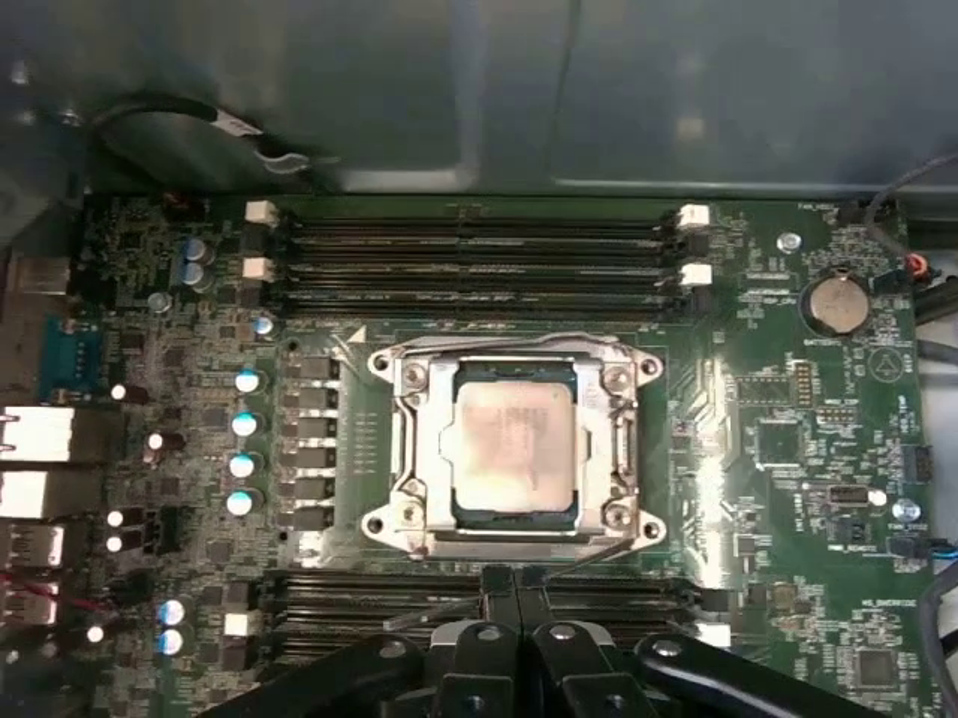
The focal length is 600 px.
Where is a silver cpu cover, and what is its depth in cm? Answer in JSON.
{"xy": [517, 456], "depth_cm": 19.7}
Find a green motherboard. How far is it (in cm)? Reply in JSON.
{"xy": [783, 449], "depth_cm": 20.5}
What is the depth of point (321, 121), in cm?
18.0
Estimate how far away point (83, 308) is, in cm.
21.3
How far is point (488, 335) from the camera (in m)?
0.211
